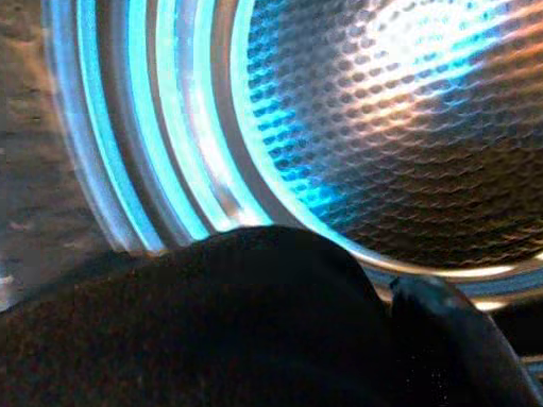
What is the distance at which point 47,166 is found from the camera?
37.6cm

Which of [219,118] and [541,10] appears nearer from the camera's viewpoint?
[541,10]

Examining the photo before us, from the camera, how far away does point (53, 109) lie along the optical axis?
378 mm

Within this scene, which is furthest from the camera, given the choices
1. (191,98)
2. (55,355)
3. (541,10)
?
(191,98)

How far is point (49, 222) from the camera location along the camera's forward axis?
1.236 ft

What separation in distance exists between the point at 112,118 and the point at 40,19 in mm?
98

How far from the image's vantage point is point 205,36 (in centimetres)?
40.6

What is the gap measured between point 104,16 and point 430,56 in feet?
0.933

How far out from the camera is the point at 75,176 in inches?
15.75

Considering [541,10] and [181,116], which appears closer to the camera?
[541,10]

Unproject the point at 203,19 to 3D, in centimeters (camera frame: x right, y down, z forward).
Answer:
(-6.4, -17.2, 40.0)

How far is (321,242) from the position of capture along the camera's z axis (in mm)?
95

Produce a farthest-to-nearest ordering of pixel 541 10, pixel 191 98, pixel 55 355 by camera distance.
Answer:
pixel 191 98, pixel 541 10, pixel 55 355

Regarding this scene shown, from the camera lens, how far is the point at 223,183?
439 mm

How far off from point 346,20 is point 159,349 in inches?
14.45

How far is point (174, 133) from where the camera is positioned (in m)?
0.425

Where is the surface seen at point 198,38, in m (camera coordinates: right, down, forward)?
(-0.070, -0.156, 0.406)

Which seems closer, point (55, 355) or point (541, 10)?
point (55, 355)

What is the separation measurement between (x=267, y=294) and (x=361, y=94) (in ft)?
1.052

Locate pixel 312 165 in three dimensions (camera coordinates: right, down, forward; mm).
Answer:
(40, -36, 411)

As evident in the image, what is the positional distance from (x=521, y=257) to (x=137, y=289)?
1.140 ft

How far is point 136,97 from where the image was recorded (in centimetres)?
40.9

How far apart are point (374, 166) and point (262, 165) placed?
4.63 inches
